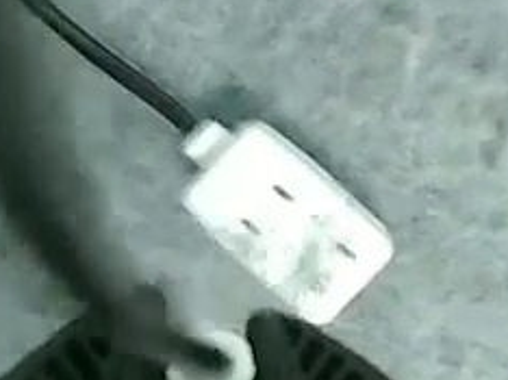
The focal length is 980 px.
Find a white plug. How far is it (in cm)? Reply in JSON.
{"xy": [261, 198], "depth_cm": 25.1}
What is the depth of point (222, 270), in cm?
26.6
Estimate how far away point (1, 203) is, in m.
0.268
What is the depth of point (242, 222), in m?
0.253
